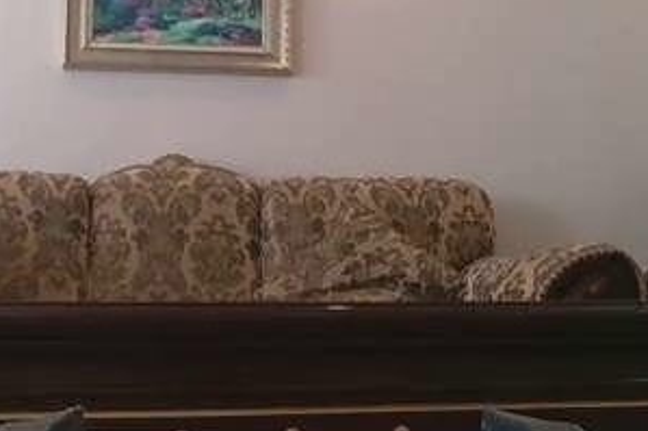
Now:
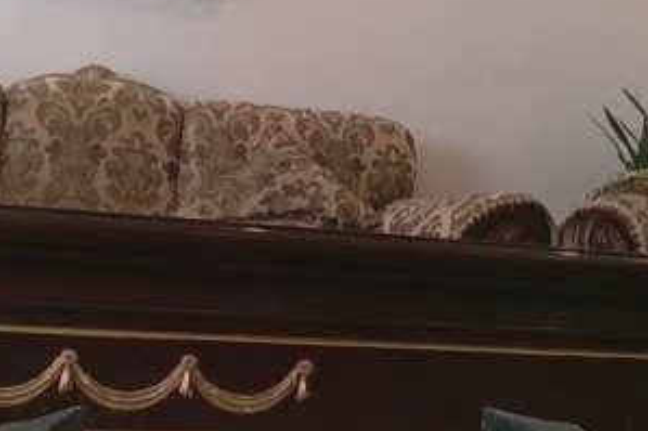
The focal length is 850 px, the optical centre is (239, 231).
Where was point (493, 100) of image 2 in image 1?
[565, 152]
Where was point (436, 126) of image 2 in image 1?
[510, 183]
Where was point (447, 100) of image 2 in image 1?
[519, 156]
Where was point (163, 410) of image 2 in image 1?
out of view
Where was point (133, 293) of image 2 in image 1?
[235, 374]
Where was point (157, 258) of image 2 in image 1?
[255, 340]
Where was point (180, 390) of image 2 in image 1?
out of view
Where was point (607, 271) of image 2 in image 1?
out of view
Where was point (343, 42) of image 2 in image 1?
[410, 109]
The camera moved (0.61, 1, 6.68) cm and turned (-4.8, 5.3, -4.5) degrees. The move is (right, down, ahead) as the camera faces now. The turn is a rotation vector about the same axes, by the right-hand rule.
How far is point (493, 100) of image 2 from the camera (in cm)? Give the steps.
Match in image 1: (565, 152)
Lens distortion: small
Corrected for the turn = (565, 152) rotated by (4.8, -5.3, 4.5) degrees = (488, 105)
Parallax in x = 488 - 493 = -5 px, too small to triangulate
Depth by eye ~ 304.8 cm
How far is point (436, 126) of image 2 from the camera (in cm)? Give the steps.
Match in image 1: (510, 183)
Lens distortion: small
Corrected for the turn = (510, 183) rotated by (4.8, -5.3, 4.5) degrees = (433, 131)
Parallax in y = 131 - 126 = 5 px, too small to triangulate
Depth by eye ~ 299.8 cm
